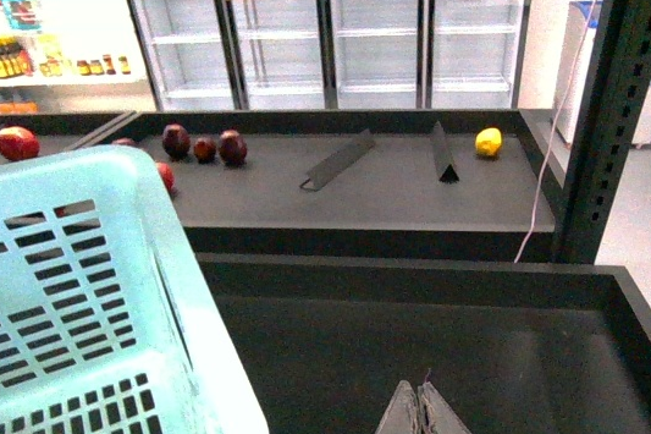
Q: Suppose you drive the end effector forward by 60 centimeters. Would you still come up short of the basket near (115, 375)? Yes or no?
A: no
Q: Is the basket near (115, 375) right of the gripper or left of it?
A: left
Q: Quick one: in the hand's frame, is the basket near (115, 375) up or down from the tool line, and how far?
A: 20.7 centimeters down
